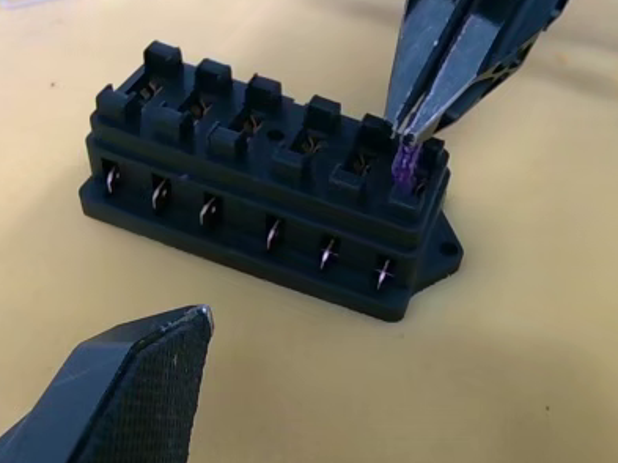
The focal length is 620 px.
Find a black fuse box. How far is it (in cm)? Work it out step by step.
Position in the image: (252, 180)
Endpoints: (92, 118), (460, 247)
Size in the image = √((460 - 92)² + (247 - 118)²) = 390 px
Physical size ≈ 10.4 cm
Distance from the camera = focal length · physical size / size in the image = 620 · 10.4 / 390 = 16.5 cm
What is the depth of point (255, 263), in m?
0.163
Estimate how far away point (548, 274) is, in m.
0.173
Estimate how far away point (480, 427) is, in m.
0.144
